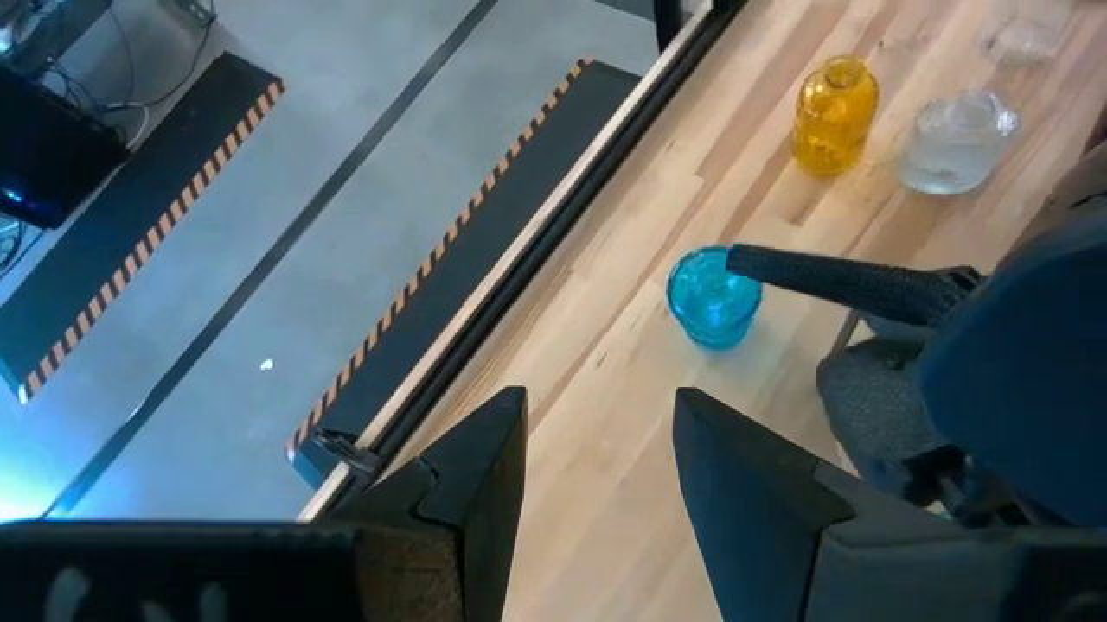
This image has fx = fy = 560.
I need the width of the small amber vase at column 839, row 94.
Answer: Roughly 60 millimeters.
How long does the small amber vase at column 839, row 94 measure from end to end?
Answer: Approximately 102 millimeters.
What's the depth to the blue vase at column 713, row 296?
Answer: The blue vase at column 713, row 296 sits about 408 millimeters away.
